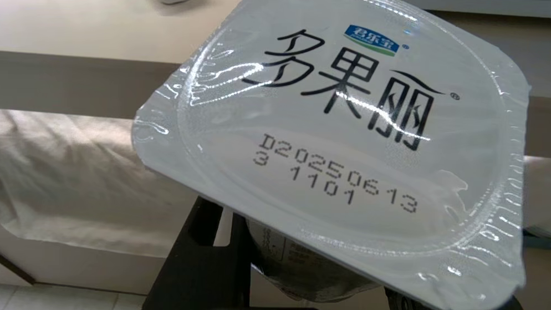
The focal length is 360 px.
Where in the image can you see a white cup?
(333, 122)

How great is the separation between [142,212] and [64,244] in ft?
0.77

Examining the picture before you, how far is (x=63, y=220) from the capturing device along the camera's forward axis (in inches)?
32.30

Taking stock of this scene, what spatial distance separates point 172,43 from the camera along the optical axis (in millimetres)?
417

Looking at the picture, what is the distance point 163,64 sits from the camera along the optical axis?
0.40m

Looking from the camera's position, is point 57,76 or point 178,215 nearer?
point 57,76

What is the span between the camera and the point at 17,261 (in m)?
0.99

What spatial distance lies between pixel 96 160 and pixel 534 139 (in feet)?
2.49

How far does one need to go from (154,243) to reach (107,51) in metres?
0.50

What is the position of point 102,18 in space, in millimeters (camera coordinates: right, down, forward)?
(-215, -170, 452)

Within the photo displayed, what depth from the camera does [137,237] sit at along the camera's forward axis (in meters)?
0.80

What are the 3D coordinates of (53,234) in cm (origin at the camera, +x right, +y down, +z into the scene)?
(-49.8, 17.9, 81.2)

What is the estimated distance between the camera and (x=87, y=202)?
2.657ft

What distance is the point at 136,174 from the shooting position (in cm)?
75.2

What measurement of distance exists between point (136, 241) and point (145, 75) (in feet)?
1.65

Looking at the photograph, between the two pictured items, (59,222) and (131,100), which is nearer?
(131,100)

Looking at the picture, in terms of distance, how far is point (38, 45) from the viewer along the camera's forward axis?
0.41m
